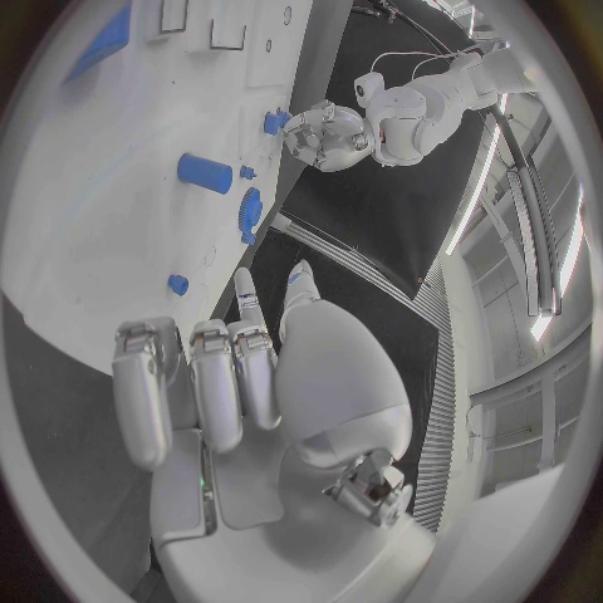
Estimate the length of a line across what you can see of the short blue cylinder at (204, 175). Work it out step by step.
Actual size ≈ 1.5 cm
Opposite edges: (201, 185), (209, 160)
Size in pixels = √((209 - 201)² + (185 - 160)²) = 26 px
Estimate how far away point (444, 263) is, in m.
1.631
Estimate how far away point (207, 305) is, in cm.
23.9
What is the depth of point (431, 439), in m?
0.795
